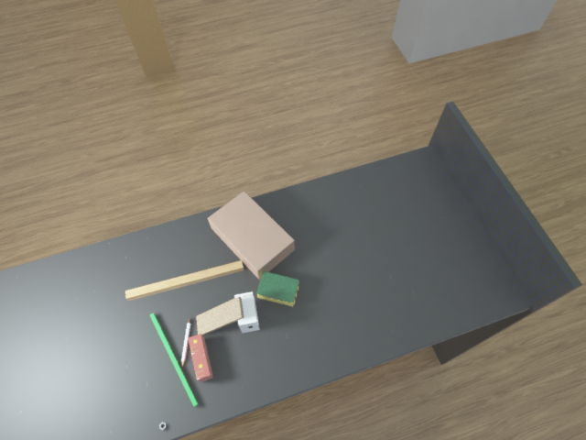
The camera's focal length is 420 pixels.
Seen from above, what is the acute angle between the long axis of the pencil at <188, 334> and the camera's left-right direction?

88°

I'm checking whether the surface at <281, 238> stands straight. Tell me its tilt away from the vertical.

90°

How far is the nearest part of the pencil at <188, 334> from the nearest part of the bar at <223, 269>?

8.7 centimetres

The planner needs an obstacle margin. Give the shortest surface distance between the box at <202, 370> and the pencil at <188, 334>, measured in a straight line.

0.7 centimetres

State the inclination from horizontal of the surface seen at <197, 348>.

0°

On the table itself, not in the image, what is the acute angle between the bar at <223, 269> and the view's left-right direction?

16°

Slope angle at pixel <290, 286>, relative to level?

0°

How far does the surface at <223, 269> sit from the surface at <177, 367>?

24.9 centimetres

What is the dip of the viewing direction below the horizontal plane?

62°

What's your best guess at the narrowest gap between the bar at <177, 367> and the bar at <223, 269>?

5.2 centimetres

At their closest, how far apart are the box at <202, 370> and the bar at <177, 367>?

2.4 centimetres

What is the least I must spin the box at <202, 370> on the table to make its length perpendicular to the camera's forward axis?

72°

